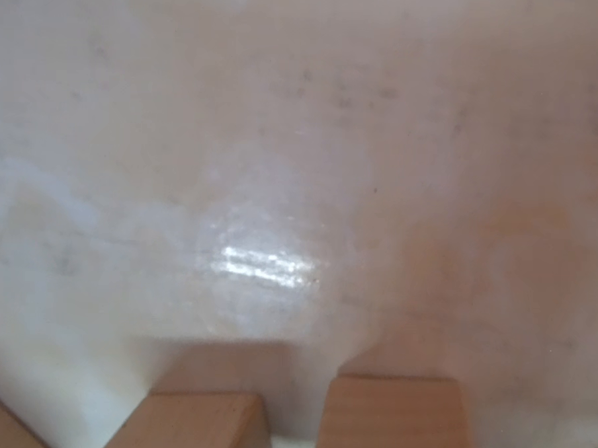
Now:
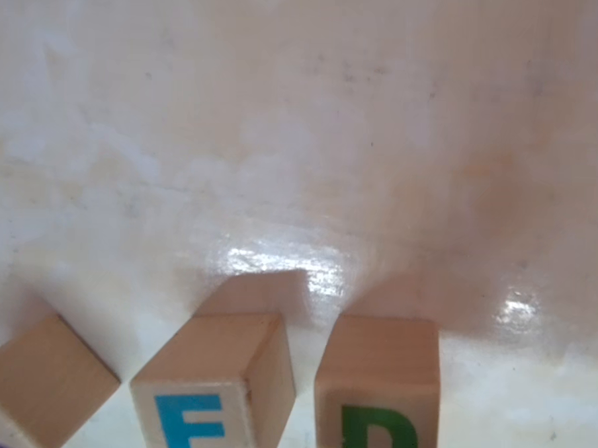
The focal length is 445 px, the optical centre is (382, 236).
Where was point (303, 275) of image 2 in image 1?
[286, 349]
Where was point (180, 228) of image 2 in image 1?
[128, 289]
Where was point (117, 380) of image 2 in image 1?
out of view
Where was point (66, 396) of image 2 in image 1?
out of view
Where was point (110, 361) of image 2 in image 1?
[52, 441]
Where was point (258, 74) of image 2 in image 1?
[222, 96]
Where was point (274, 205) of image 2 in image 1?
[248, 264]
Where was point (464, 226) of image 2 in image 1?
[494, 296]
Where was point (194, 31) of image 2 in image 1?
[134, 37]
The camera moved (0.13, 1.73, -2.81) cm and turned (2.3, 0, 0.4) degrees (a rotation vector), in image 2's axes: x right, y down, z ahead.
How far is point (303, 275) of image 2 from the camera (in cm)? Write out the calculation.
Same point in image 1: (286, 349)
Lens distortion: small, but non-square pixels can throw off triangulation
Estimated depth ≈ 12.6 cm
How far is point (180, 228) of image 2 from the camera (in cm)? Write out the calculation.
Same point in image 1: (128, 289)
Lens distortion: small
With the camera's turn undone = (128, 289) rotated by (-2.3, 0, -0.4) degrees = (127, 309)
Shift in y = 309 - 228 = 81 px
Pixels from centre = 309 - 236 = 73 px
Depth = (focal length * move down - pixels from centre * move ahead) / shift = (445 * 1.73 - 73 * (-2.81)) / 81 = (769.85 - (-205.13)) / 81 = 974.98 / 81 = 12.0 cm
